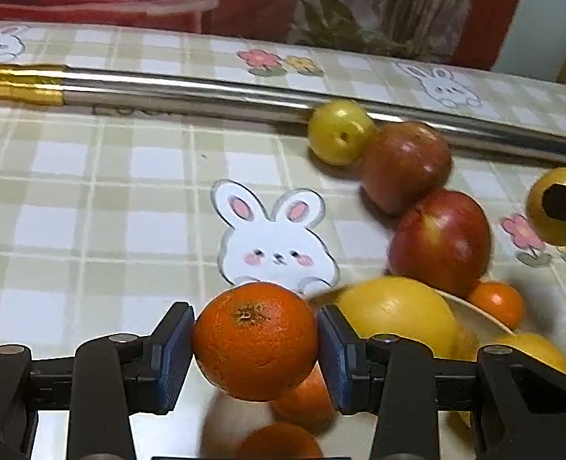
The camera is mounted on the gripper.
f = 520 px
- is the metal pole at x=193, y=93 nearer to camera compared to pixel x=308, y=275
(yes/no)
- No.
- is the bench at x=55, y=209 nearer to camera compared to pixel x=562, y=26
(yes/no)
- Yes.
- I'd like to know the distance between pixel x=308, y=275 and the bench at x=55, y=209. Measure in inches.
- roughly 6.2 in
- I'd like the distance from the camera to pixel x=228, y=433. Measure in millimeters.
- Somewhere near 206 mm.
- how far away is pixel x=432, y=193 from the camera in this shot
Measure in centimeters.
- Depth: 32.9 cm.
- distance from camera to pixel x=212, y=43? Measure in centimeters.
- It's about 47.9 cm away.
